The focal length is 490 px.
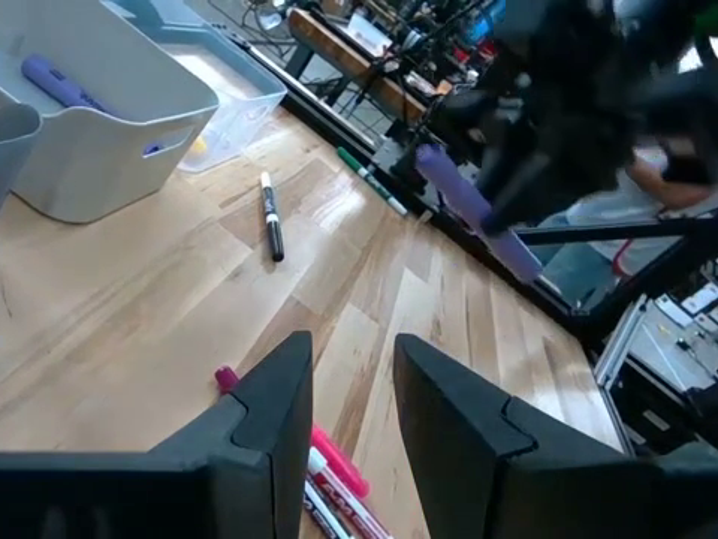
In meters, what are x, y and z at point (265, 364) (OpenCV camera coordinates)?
(-0.017, 0.017, 0.085)

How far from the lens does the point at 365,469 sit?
0.300 meters

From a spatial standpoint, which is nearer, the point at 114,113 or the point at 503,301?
the point at 114,113

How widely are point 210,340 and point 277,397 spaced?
23.7 centimetres

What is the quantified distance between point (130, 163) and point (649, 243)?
2.457 feet

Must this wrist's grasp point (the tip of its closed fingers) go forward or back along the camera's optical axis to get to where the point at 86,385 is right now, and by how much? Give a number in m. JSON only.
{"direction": "forward", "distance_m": 0.112}

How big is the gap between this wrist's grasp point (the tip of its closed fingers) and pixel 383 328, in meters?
0.332

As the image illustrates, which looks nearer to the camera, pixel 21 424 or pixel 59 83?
pixel 21 424

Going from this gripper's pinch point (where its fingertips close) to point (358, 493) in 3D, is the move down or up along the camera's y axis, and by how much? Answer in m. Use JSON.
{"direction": "down", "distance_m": 0.106}

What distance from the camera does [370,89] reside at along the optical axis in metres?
2.020

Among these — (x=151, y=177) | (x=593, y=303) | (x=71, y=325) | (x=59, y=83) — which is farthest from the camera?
(x=593, y=303)

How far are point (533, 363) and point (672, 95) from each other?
42.3cm

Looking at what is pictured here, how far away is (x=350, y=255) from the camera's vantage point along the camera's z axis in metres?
0.510

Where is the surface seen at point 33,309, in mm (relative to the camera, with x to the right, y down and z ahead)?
(-165, 20, 231)

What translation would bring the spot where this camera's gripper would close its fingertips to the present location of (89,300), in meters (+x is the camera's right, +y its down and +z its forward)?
(-0.151, -0.003, 0.147)

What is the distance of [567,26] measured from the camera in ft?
0.899

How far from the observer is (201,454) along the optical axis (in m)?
0.055

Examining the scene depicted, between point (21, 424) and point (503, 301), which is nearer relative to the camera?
point (21, 424)

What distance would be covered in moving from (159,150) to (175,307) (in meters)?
0.102

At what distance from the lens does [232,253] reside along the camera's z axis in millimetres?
374

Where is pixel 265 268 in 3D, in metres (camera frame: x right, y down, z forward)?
(-0.076, -0.001, 0.388)

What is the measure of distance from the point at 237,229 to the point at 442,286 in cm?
29.4

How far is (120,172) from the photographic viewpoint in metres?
0.281

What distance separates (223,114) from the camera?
0.386 m

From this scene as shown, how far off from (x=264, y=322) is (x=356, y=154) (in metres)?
0.492

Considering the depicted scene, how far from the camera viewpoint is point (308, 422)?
91mm

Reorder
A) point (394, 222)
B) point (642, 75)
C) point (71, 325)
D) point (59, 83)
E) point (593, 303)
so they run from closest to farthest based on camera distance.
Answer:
1. point (71, 325)
2. point (642, 75)
3. point (59, 83)
4. point (394, 222)
5. point (593, 303)
